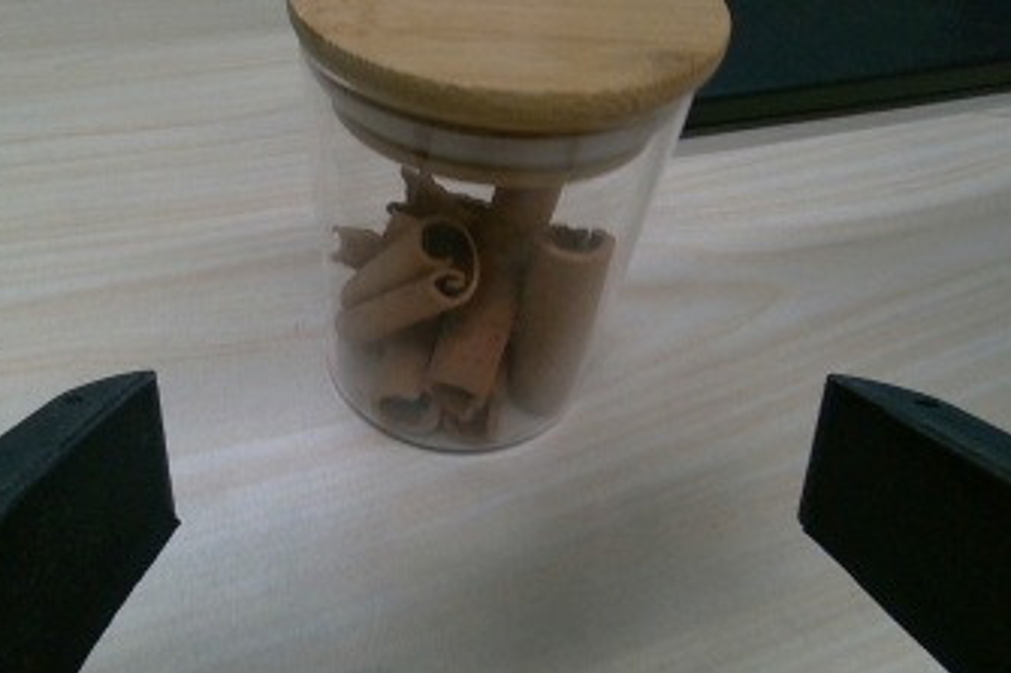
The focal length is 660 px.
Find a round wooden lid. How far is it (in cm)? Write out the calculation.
Pixel: (511, 67)
Endpoints: (321, 66), (713, 66)
Size in pixels = 713 - 321 = 392 px
Real size ≈ 5.5 cm
Depth = focal length × real size / size in pixels = 660 × 5.5 / 392 = 9.3 cm
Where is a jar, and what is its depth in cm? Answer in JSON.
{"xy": [502, 107], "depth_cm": 8.5}
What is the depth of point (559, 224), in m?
0.103
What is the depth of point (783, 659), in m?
0.126
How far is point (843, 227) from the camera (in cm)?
21.1
